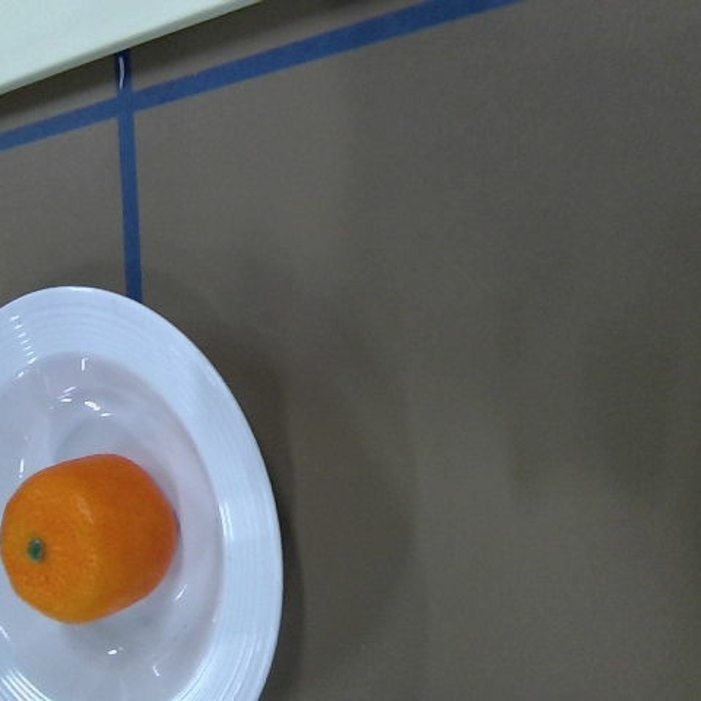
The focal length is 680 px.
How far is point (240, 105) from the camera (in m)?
0.298
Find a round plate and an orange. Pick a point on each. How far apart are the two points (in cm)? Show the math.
Round plate: pixel (75, 371), depth: about 31.7 cm
Orange: pixel (88, 536), depth: about 26.5 cm
Offset across the image: about 6.7 cm
Depth offset = 31.7 - 26.5 = 5.2 cm
Total distance = sqrt(offset across the image^2 + depth offset^2) = sqrt(6.7^2 + 5.2^2) = 8.5 cm
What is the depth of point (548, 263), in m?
0.237
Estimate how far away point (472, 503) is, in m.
0.251
